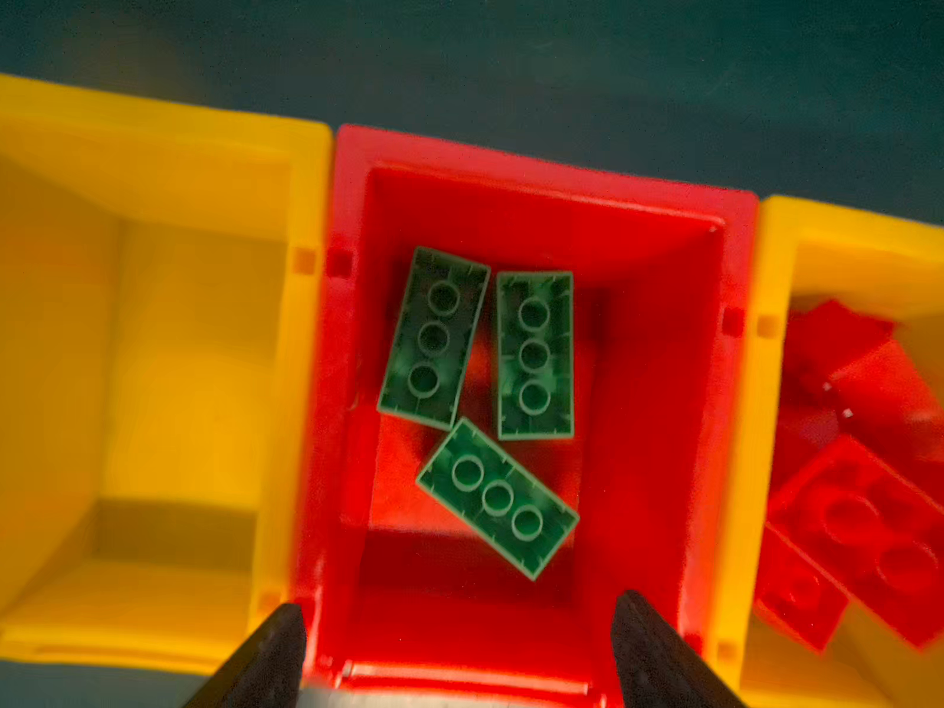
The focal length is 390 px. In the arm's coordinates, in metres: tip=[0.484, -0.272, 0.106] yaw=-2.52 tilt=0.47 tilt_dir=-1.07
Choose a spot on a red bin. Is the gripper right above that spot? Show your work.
Red bin: at (543, 177)
Where the gripper would land: (434, 503)
Offset right in the picture ≈ 0.027 m
Offset up in the picture ≈ 0.103 m
Picture right, in the arm's axes = (cos(yaw), sin(yaw)) = (cos(-2.52), sin(-2.52)) = (-0.813, -0.582)
Picture up, in the arm's axes = (-sin(yaw), cos(yaw)) = (0.582, -0.813)
Move = offset right × picture right + offset up × picture up = 0.027 × (-0.813, -0.582) + 0.103 × (0.582, -0.813) = (0.038, -0.099) m
Target = tip + move = (0.484, -0.272) + (0.038, -0.099) = (0.522, -0.371) m
Length of the move = √(0.038² + (-0.099)²) = 0.106 m
Lined up (within 0.02 m)? 0.106 ≥ 0.02, so no
